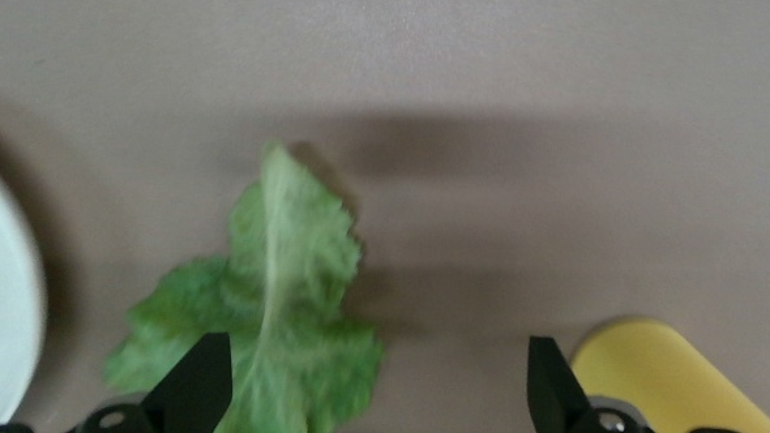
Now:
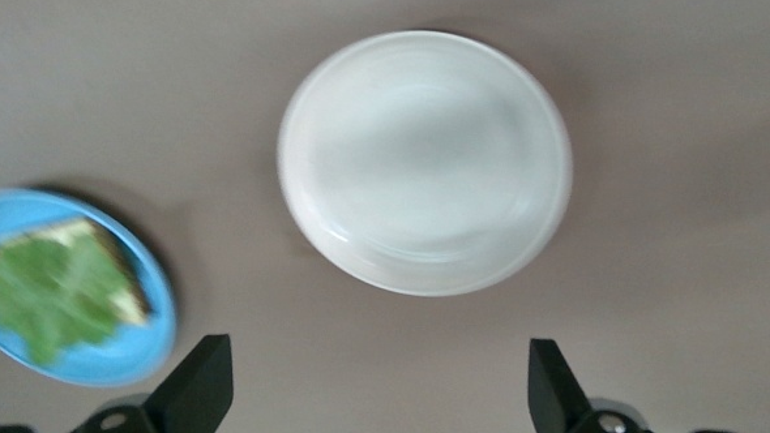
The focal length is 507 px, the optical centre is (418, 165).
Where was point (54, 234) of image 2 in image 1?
out of view
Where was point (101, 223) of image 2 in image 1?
out of view
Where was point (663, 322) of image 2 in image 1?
out of view
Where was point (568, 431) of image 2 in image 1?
on the gripper
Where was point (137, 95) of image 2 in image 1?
out of view
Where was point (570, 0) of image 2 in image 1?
[127, 112]
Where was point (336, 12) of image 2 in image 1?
out of view
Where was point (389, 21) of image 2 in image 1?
out of view
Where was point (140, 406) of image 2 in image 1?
on the gripper
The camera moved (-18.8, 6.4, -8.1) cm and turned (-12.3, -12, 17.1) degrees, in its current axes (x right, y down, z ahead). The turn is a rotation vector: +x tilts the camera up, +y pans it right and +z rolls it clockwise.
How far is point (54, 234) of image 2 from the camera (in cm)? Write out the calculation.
In image 1: out of view, so can't triangulate
Depth by eye ≈ 41.1 cm
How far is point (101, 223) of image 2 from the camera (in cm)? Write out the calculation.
In image 1: out of view, so can't triangulate
Depth by eye ≈ 39.7 cm
